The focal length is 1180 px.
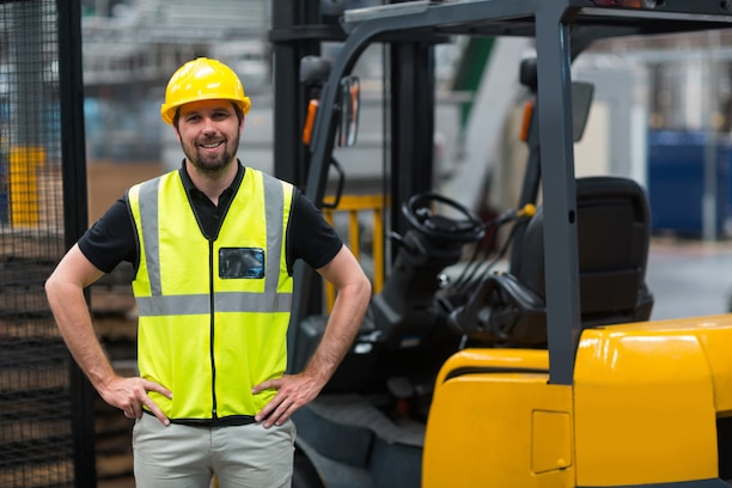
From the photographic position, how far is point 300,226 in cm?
321

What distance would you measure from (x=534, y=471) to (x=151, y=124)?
17.8 m

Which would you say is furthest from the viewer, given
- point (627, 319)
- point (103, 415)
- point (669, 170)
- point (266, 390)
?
point (669, 170)

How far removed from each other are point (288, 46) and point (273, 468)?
2.42 metres

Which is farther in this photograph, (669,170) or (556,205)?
(669,170)

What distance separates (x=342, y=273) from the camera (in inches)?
128

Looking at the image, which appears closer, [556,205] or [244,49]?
[556,205]

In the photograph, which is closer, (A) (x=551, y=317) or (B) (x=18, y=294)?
(A) (x=551, y=317)

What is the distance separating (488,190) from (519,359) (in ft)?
40.5

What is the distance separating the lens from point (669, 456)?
336cm

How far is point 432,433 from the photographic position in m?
3.93

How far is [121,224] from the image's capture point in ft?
10.2

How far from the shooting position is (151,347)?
122 inches

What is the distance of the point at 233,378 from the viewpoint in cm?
309

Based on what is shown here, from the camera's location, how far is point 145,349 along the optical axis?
10.3 ft

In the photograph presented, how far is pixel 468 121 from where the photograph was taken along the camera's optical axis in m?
12.1

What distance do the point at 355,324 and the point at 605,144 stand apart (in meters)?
12.2

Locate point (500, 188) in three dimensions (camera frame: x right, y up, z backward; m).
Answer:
(1.75, 0.72, -15.38)

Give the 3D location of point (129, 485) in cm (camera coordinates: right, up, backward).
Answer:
(-122, -124, -610)

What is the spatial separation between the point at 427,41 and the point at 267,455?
243 centimetres

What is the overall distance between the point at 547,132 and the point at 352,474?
6.16 feet

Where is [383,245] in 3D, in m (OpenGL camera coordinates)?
(0.09, -0.01, -5.95)

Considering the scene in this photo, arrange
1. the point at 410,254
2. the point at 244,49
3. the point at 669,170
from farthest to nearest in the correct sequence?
the point at 669,170 → the point at 244,49 → the point at 410,254
